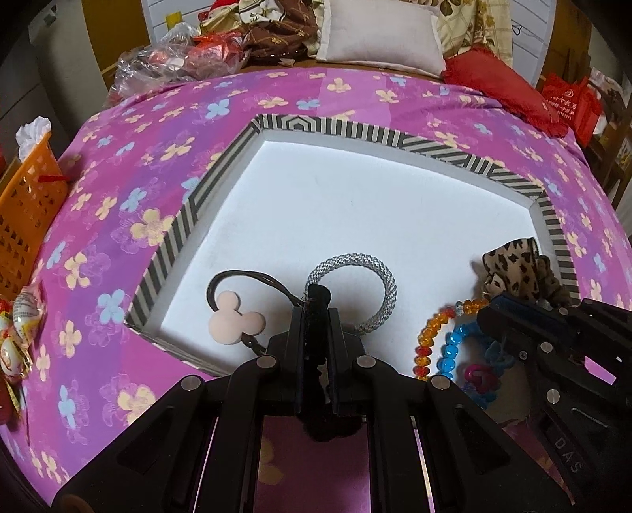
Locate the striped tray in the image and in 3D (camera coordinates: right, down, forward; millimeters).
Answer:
(189, 216), at (-90, -31, 160)

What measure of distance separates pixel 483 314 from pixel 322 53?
74.3 centimetres

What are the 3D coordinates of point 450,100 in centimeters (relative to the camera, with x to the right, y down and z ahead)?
(22.7, -26.2, 29.2)

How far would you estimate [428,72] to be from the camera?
50.5cm

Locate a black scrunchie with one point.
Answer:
[318, 294]

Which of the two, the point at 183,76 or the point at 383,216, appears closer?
the point at 383,216

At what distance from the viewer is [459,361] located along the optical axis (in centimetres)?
13.0

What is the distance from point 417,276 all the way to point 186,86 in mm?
616

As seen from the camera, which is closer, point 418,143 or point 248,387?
point 248,387

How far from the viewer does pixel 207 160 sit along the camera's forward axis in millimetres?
239

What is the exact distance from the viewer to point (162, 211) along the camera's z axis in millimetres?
198

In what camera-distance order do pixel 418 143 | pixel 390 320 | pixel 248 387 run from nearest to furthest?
pixel 248 387 < pixel 390 320 < pixel 418 143

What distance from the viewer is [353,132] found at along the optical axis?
21.0 cm

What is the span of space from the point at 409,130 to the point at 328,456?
339mm

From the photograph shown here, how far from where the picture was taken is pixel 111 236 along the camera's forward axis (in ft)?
0.60

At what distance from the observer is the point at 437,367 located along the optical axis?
13.0cm

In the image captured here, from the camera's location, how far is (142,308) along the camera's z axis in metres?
0.13

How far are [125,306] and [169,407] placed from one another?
152mm

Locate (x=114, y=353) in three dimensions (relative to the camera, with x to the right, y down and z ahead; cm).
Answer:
(-15.8, 7.6, 13.4)
